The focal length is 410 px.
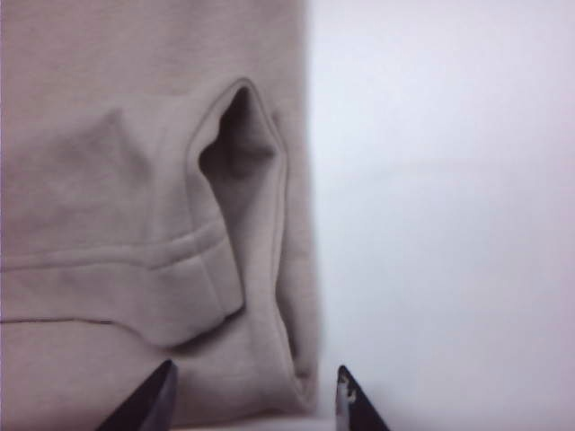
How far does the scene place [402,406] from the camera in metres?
0.115

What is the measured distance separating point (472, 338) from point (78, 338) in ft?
0.409

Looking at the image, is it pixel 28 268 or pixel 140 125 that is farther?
pixel 28 268

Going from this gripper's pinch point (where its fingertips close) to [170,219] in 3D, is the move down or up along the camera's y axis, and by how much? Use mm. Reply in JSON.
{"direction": "up", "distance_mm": 36}

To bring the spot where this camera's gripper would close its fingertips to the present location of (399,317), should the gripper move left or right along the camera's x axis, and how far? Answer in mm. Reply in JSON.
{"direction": "right", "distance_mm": 40}

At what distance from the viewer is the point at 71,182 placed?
0.442 feet

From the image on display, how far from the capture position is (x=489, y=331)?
0.111 metres

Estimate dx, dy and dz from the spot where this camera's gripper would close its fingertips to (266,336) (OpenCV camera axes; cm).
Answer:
(0.2, -0.4, 1.6)

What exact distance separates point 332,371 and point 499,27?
0.110 meters

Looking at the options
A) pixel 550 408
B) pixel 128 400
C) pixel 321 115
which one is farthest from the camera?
pixel 321 115

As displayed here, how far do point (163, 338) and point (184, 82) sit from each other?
83 millimetres

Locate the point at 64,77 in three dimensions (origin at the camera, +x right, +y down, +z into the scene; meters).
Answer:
(-0.086, -0.052, 0.155)

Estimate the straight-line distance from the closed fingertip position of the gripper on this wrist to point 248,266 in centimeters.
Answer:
3.0

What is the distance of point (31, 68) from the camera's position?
0.159 metres

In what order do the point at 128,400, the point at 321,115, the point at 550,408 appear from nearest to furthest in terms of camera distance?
the point at 128,400 < the point at 550,408 < the point at 321,115

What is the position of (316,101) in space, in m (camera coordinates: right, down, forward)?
(0.008, -0.036, 0.131)

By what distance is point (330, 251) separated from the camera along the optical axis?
0.125 meters

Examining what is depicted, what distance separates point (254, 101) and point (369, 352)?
0.080 metres

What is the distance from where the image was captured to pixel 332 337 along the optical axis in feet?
0.402

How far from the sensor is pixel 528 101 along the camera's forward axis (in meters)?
0.113

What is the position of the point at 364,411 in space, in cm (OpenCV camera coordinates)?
(1.4, 4.0, 8.2)

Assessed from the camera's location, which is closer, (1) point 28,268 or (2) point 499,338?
(2) point 499,338

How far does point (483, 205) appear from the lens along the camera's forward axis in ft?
0.374

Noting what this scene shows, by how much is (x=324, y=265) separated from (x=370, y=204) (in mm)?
23

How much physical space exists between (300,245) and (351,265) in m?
0.017

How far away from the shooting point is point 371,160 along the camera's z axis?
0.124 meters
